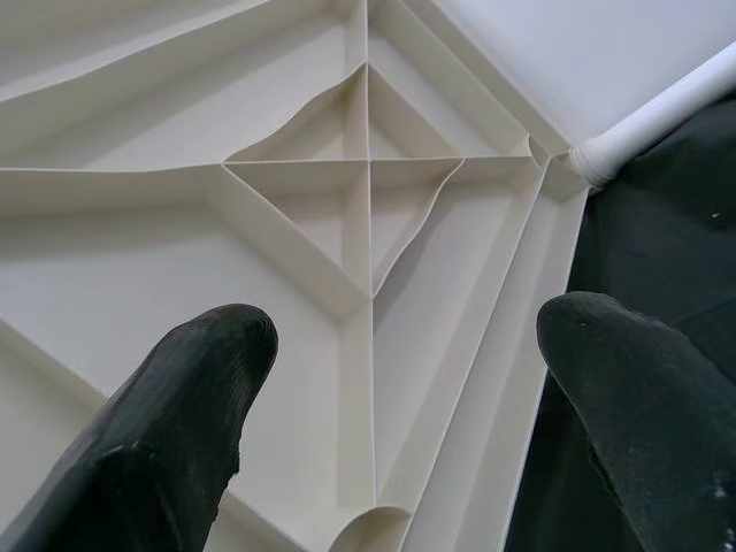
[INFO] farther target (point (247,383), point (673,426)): point (247,383)
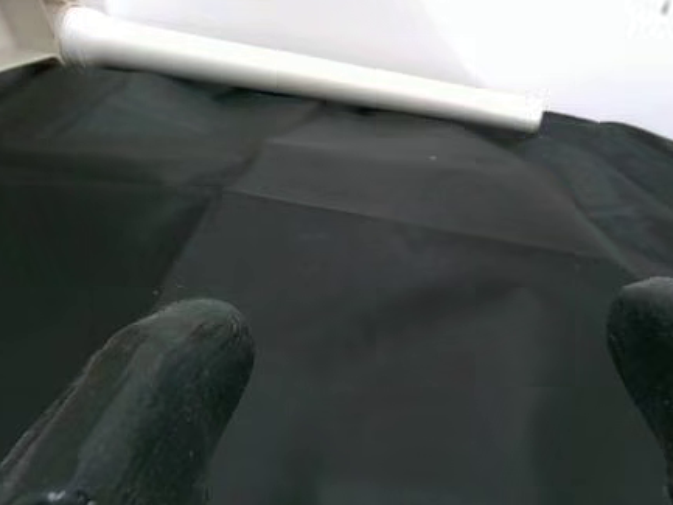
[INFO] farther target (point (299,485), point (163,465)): point (299,485)
